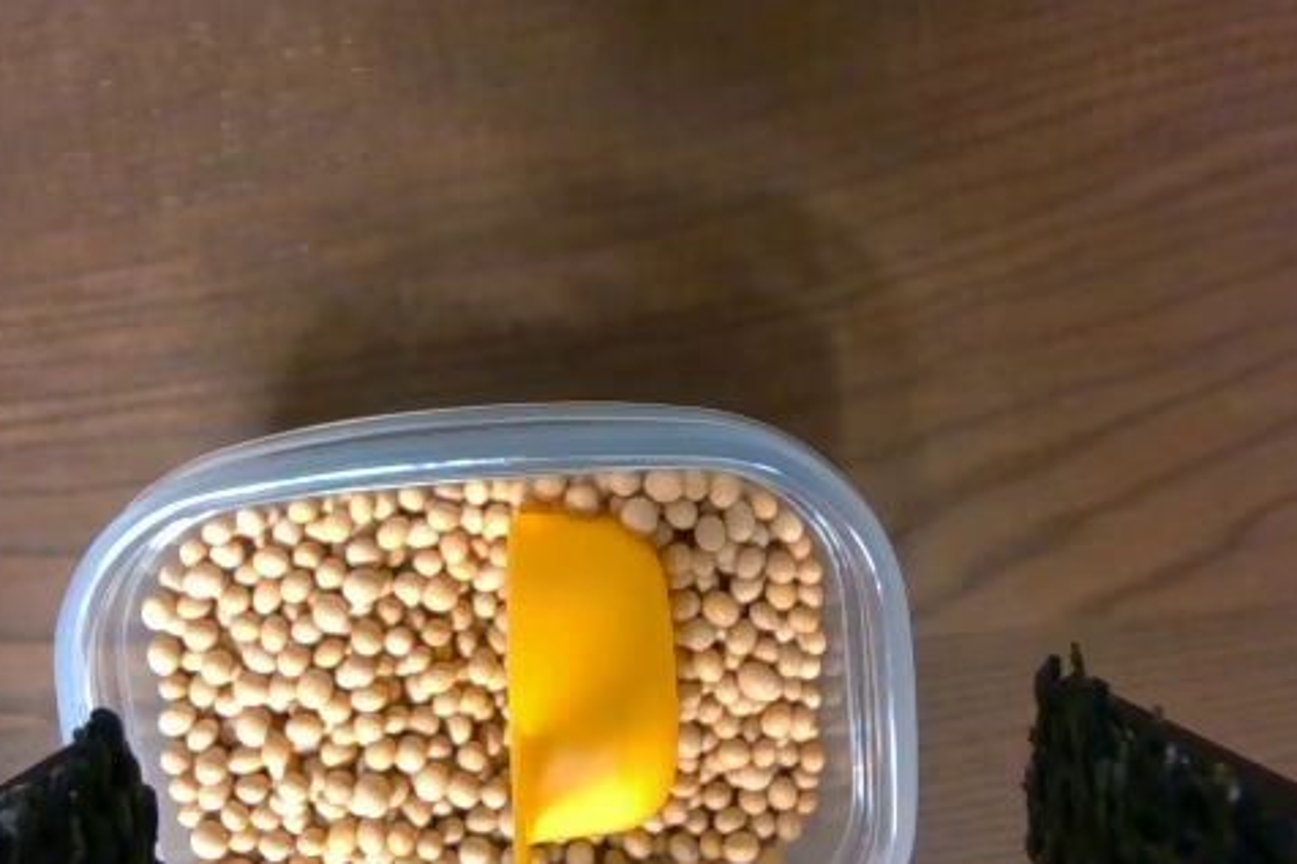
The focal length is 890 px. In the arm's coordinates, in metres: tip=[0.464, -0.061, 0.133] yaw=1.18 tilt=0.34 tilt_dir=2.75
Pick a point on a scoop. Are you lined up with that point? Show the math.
Scoop: at (589, 617)
Going straight down, the gripper lands at: (562, 620)
Error right in the picture ≈ 0.005 m
Error up in the picture ≈ 0.000 m
Picture right, in the arm's axes = (cos(yaw), sin(yaw)) = (cos(1.18), sin(1.18)) = (0.381, 0.925)
Picture up, in the arm's axes = (-sin(yaw), cos(yaw)) = (-0.925, 0.381)
Move = error right * picture right + error up * picture up = 0.005 * (0.381, 0.925) + 0.000 * (-0.925, 0.381) = (0.002, 0.005) m
New position = tip + move = (0.464, -0.061) + (0.002, 0.005) = (0.466, -0.056) m
Length of the move = sqrt(0.002^2 + 0.005^2) = 0.005 m
Lined up (within 0.02 m)? 0.005 < 0.02, so yes
